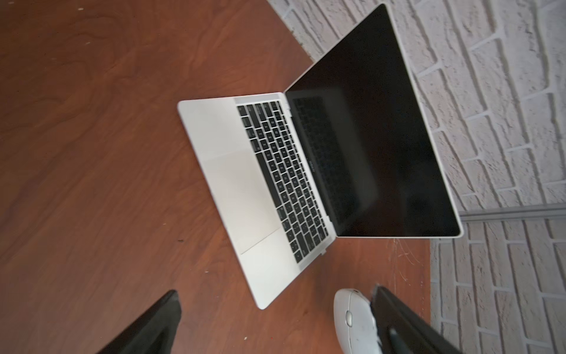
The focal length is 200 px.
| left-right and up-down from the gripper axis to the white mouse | right: 9 centimetres, then down: 15 centimetres |
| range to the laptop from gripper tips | 33 centimetres |
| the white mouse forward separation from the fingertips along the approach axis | 8 centimetres |
